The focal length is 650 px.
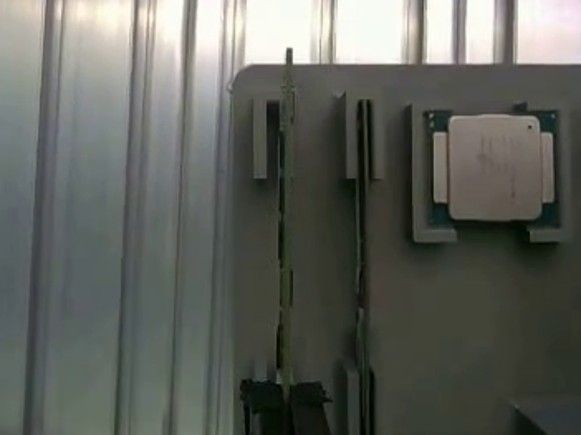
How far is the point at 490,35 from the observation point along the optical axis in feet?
0.942

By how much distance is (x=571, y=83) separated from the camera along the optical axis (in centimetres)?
28.2

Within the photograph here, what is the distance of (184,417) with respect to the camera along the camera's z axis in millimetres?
287

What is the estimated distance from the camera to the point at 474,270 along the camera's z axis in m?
0.282

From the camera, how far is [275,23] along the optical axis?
28.1 centimetres

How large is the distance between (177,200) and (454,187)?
0.116 metres

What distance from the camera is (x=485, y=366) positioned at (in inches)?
11.19

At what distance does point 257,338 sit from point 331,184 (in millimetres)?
72

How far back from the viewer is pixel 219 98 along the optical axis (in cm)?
28.2

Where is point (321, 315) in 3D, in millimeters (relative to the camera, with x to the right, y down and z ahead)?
(13, 40, 279)

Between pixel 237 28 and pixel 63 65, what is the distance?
79mm

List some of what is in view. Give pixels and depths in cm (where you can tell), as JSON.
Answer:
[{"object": "processor", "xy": [492, 169], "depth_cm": 26.7}, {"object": "grey holder plate", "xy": [469, 318], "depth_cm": 28.3}, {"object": "ram", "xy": [287, 235]}]

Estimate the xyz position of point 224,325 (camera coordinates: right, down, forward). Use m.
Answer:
(-0.029, 0.046, 0.286)

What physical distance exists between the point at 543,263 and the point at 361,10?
134 mm

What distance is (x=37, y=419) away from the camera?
0.283 meters
